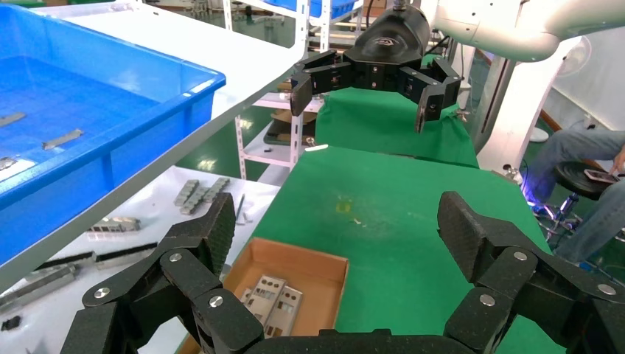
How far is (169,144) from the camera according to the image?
0.37 metres

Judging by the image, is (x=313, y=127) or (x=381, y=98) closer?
(x=381, y=98)

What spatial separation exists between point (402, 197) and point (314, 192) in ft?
0.72

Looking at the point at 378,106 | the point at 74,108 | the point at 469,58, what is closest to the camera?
the point at 74,108

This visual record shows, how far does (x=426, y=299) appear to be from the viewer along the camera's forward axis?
1.820 feet

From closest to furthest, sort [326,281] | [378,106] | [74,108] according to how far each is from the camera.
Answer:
[74,108], [326,281], [378,106]

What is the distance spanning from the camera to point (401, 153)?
1471 mm

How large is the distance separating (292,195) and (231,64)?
324 mm

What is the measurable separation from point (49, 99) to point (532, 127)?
6.672ft

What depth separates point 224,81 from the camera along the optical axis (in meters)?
0.43

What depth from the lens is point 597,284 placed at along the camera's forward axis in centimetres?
9.5

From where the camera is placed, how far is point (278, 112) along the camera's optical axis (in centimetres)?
208.5

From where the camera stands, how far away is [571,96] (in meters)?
2.93

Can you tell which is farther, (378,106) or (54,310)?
(378,106)

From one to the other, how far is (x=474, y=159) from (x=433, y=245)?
80.7 centimetres

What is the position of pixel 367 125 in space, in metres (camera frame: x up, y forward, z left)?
(0.252, 1.441, -0.243)

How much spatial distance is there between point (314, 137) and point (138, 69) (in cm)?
118.4

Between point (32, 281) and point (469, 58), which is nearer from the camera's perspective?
point (32, 281)

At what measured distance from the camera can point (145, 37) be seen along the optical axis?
68.2 centimetres

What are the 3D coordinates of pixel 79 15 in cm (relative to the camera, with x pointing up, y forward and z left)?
(35.7, 68.7, 50.4)

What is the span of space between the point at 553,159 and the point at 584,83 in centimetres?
156.9

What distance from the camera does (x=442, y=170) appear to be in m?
0.91

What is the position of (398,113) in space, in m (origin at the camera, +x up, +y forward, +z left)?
(0.295, 1.393, -0.370)
